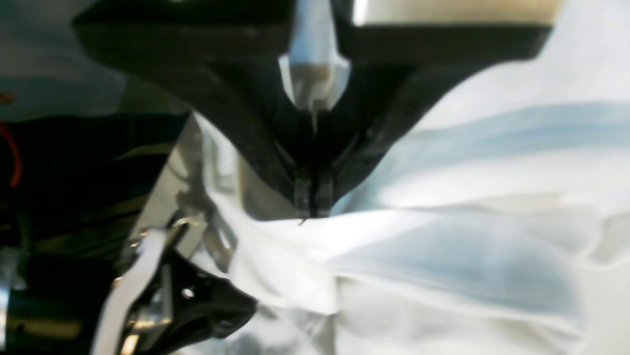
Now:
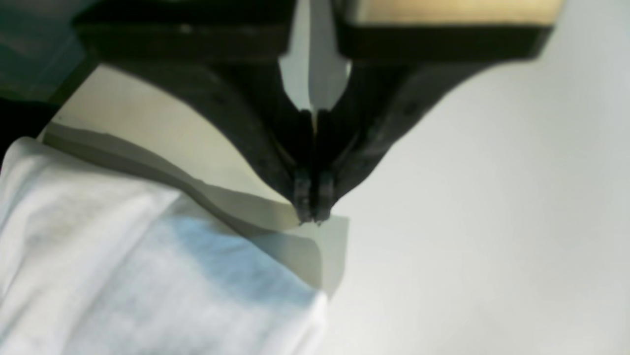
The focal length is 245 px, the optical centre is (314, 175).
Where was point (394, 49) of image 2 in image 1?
on the gripper
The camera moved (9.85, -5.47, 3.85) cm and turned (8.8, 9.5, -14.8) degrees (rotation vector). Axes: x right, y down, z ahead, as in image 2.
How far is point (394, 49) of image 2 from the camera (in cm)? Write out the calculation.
Match in image 1: it moves with the camera, so can't triangulate
Estimated depth ≈ 4.0 cm
